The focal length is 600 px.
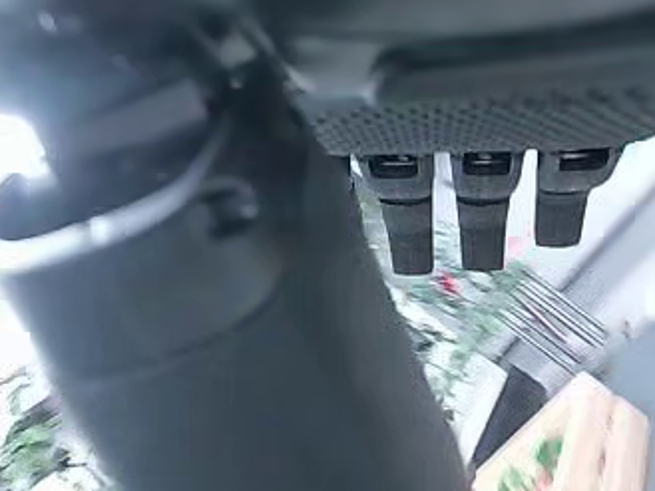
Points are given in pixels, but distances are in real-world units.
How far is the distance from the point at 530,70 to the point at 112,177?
0.133ft

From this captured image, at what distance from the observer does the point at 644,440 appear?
0.891 m

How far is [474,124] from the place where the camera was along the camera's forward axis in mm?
78

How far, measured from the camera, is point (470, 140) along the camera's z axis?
0.084m

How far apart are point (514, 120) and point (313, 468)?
4.8cm

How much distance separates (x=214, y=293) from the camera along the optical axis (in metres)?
0.056

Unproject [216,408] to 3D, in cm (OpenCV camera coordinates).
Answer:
(-1.1, 1.6, 5.9)

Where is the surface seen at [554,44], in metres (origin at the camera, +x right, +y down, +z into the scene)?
(0.021, -0.019, 0.057)

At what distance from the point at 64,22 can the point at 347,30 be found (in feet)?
0.076

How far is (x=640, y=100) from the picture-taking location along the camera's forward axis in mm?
66

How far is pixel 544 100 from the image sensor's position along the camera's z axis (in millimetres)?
69

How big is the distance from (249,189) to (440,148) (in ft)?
0.132

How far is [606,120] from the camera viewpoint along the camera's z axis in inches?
2.89

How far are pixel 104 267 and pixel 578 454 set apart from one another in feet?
2.930

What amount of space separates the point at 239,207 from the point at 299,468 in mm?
27

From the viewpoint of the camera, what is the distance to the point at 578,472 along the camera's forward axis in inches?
30.77

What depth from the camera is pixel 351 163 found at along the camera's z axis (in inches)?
4.13

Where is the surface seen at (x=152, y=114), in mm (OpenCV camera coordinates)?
(-15, -11, 57)
